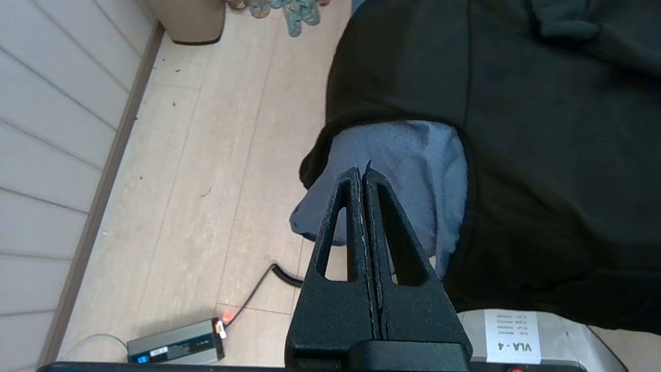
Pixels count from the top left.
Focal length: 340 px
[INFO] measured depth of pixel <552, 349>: 25 in
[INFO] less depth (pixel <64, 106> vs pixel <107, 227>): pixel <64, 106>
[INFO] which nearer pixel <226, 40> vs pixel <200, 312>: pixel <200, 312>
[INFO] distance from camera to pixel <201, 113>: 42 in
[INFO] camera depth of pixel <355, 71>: 17 in
